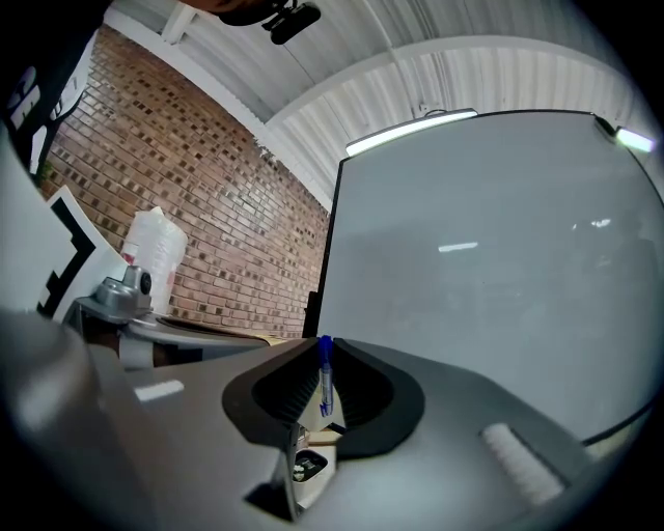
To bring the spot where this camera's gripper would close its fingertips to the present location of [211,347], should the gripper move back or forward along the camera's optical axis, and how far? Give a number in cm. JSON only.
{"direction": "back", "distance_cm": 3.3}

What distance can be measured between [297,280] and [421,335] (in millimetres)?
1338

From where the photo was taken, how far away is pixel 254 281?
1119 mm

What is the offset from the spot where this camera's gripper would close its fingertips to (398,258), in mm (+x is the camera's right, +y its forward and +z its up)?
(157, 227, 64)

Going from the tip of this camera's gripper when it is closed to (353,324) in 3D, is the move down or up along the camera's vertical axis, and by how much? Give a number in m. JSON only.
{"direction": "down", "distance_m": 0.085}

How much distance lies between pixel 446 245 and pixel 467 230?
5.6 cm

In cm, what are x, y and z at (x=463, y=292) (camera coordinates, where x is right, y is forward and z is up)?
(24.1, 23.5, -5.4)

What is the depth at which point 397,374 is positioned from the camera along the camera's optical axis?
0.06m

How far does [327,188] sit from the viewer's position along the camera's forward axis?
215.1cm

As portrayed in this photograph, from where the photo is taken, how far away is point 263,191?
1.21 meters

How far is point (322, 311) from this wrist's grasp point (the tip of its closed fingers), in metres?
0.31

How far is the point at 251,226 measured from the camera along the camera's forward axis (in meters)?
1.12

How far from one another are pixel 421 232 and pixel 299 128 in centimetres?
184.6

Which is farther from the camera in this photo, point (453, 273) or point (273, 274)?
point (273, 274)

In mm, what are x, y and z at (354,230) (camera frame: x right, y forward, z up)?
(65, 437, 93)

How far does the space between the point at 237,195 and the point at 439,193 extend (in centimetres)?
123.4

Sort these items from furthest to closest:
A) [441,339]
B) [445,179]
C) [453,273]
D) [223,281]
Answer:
1. [223,281]
2. [445,179]
3. [453,273]
4. [441,339]

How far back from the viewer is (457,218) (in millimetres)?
280

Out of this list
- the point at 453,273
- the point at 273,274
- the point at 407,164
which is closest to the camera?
the point at 453,273

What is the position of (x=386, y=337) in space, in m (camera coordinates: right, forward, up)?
(0.111, 0.291, -0.150)

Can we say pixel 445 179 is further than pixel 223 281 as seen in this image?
No

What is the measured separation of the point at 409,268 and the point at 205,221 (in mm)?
1129

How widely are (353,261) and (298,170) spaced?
63.78 inches

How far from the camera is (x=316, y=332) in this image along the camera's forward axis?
15.23 inches

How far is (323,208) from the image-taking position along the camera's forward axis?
1.94 meters

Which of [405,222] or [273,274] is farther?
[273,274]

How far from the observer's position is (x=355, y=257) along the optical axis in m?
0.40
